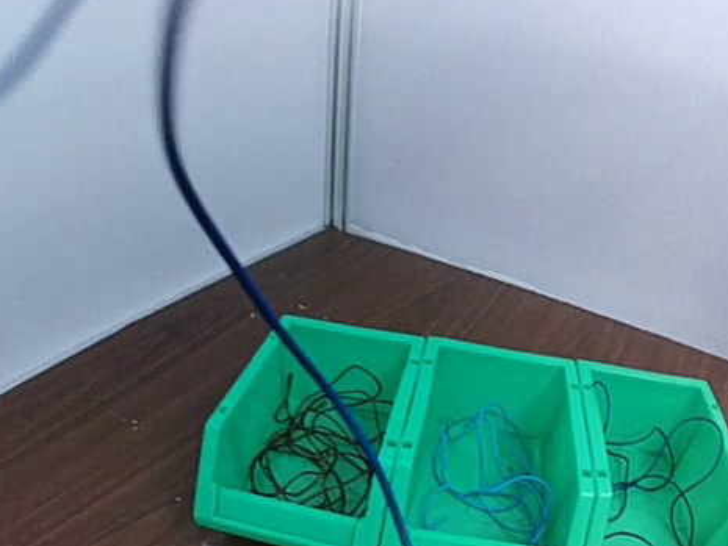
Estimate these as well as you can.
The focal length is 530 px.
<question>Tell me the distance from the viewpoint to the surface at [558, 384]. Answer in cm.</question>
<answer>~38.6 cm.</answer>
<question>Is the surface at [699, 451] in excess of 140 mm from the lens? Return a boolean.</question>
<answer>True</answer>
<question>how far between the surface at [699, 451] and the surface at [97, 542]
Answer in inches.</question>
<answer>~17.8 in.</answer>
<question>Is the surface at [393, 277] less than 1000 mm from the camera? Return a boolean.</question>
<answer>True</answer>
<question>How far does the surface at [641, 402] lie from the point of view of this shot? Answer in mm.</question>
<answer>~376 mm.</answer>
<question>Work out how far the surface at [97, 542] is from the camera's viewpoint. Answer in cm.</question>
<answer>~30.2 cm.</answer>
